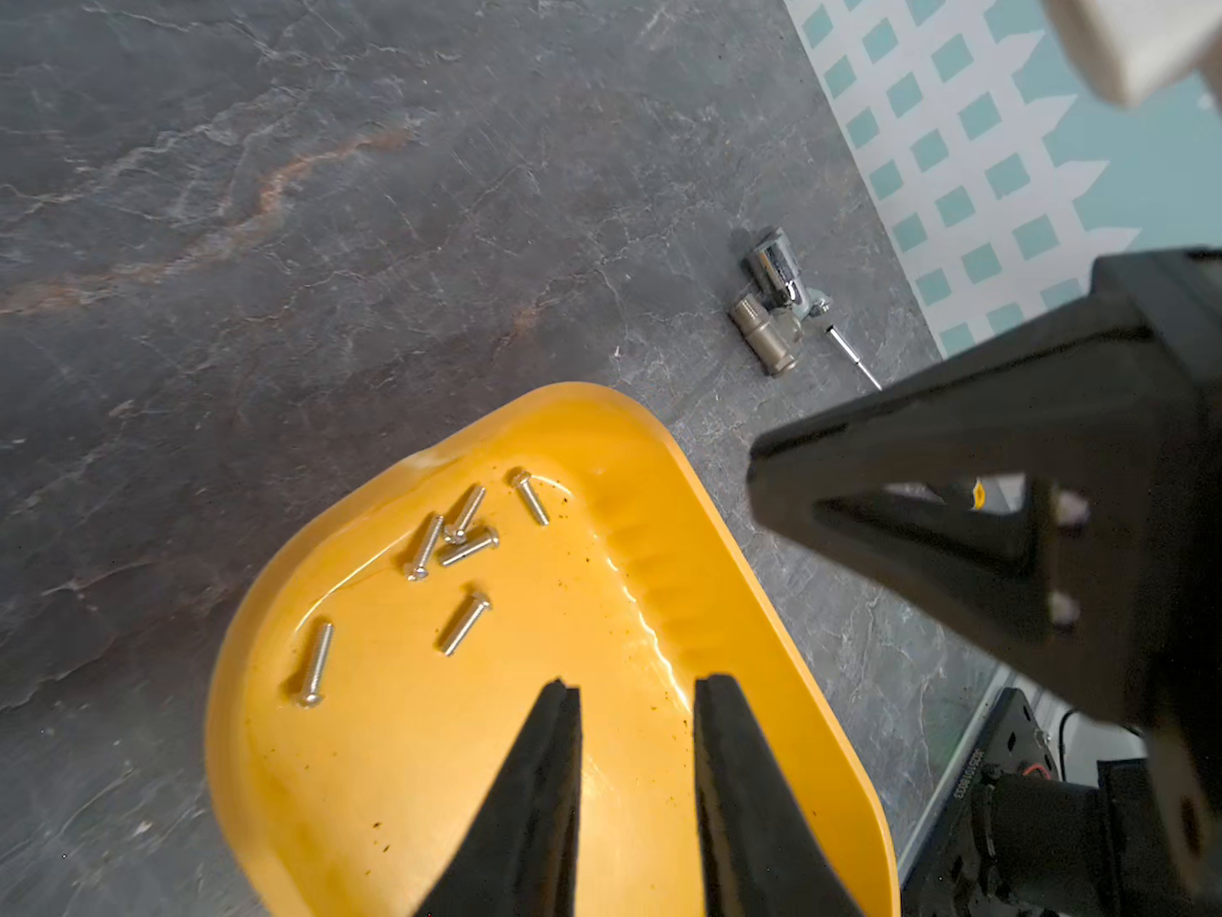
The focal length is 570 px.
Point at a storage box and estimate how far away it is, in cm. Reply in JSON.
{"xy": [424, 778], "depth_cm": 19.7}
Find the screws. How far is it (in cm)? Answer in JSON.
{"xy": [472, 551], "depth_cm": 22.6}
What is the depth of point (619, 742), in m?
0.242
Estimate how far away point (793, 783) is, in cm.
24.4
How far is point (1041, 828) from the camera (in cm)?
32.0
